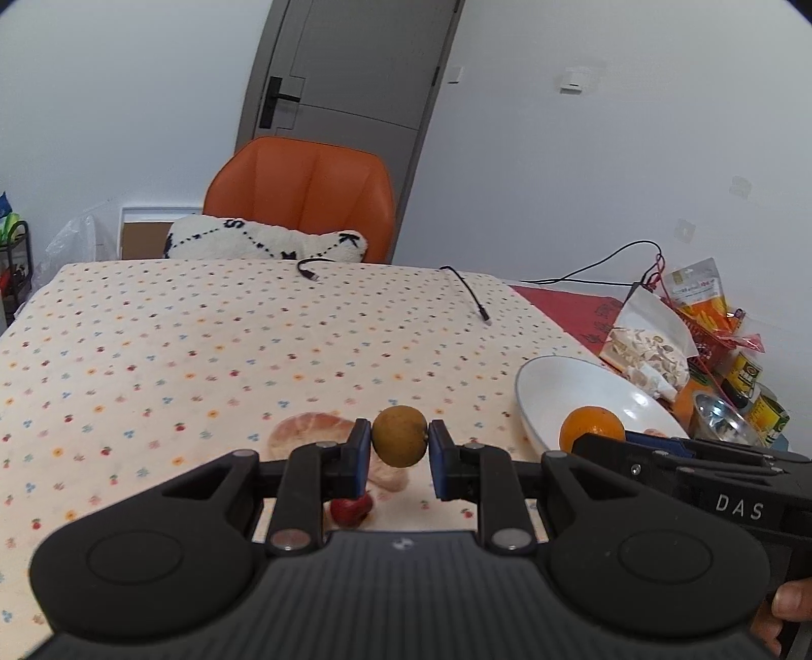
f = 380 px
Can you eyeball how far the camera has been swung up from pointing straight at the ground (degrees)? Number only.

63

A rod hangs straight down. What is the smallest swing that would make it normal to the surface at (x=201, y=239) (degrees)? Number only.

35

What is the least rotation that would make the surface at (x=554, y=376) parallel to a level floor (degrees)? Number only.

42

